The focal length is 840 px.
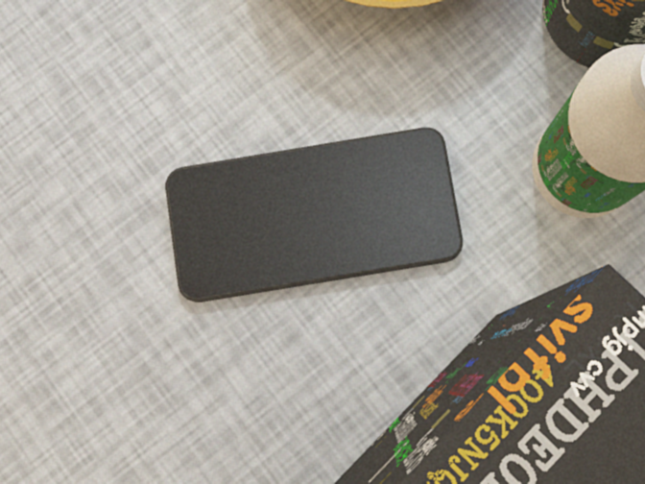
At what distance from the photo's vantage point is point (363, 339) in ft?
1.450

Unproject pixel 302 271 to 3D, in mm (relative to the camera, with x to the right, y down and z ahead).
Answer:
(-10, 15, 441)

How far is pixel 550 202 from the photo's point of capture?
1.454ft

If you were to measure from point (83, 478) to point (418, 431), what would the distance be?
0.748 ft

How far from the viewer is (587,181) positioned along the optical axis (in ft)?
1.246

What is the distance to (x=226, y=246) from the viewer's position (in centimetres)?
44.6

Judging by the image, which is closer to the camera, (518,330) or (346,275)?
(518,330)

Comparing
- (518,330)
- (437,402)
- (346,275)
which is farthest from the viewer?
(346,275)

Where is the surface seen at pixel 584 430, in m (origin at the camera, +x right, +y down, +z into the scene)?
(0.068, 0.049, 0.218)

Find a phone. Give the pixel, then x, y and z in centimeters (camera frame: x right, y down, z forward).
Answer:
[313,214], at (-0.5, -1.4, 44.5)

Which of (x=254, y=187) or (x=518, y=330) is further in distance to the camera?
(x=254, y=187)

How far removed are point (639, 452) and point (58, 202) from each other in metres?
0.343

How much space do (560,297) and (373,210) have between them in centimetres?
19.5

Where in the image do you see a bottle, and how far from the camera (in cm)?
(629, 124), 32.8 cm

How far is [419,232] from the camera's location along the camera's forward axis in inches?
17.33

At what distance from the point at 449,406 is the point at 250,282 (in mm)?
193

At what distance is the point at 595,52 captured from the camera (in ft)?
1.413

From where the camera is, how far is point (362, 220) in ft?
1.454

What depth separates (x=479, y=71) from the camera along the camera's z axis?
0.460m
